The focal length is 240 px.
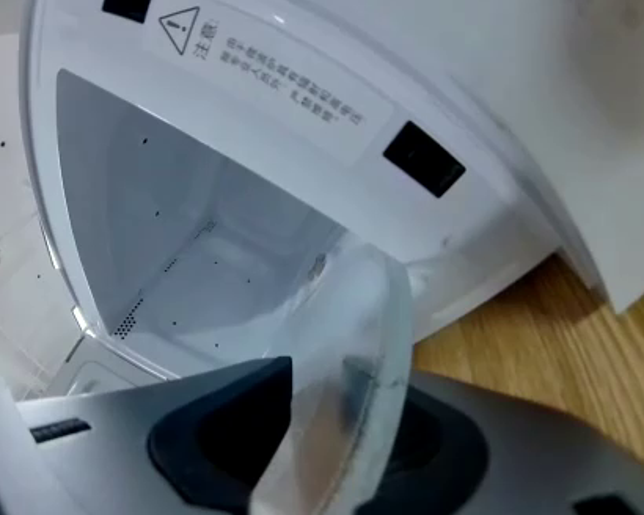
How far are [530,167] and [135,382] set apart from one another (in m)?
0.351

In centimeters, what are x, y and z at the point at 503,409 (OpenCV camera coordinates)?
(5.1, 4.3, 5.1)

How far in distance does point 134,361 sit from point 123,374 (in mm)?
19

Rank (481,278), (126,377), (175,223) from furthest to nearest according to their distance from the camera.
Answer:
1. (175,223)
2. (126,377)
3. (481,278)

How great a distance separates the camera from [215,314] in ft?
1.059

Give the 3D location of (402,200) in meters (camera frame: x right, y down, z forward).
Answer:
(0.024, -0.017, 0.067)

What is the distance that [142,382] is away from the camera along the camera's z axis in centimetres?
21.4

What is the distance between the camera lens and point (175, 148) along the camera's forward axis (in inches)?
8.18

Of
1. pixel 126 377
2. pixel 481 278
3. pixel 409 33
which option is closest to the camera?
pixel 409 33

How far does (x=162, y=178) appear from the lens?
217mm

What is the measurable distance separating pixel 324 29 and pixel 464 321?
13.7cm

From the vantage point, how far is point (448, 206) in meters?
0.065

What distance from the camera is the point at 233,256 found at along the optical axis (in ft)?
1.290

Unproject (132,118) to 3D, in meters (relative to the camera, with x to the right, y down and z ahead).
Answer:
(-0.142, -0.102, 0.133)

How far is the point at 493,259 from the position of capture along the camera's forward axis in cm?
7.5

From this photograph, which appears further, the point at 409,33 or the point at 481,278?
the point at 481,278

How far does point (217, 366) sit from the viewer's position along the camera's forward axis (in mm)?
273

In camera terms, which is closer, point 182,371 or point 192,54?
point 192,54

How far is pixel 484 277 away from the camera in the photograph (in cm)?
8.1

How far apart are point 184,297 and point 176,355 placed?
8.3cm

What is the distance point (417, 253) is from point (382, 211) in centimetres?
2.1

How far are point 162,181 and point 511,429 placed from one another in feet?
1.016
